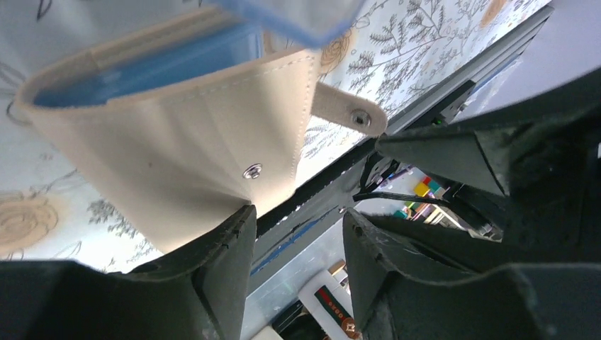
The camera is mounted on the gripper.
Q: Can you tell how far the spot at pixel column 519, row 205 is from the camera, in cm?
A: 15.4 cm
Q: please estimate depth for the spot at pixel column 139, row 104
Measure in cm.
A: 7.6 cm
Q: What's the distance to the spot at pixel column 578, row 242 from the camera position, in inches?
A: 4.4 in
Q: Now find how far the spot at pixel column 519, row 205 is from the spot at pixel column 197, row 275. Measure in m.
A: 0.160 m
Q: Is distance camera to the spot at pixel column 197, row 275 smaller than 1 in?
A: no
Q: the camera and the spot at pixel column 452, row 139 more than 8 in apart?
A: no
